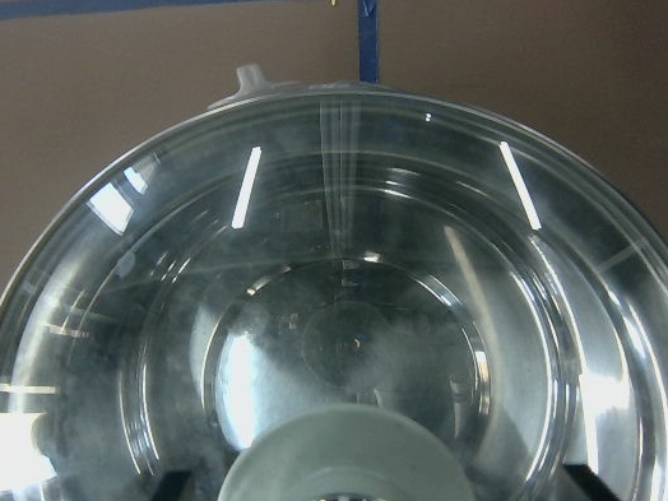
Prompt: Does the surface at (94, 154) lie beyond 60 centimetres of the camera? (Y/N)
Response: N

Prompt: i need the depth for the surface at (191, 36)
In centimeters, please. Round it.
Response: 31

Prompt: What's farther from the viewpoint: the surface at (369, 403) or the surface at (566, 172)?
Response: surface at (369, 403)

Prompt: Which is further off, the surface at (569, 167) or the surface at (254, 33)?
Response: surface at (254, 33)

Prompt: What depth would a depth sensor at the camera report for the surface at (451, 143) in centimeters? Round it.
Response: 19

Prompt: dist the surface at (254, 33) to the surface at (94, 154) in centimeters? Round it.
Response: 11

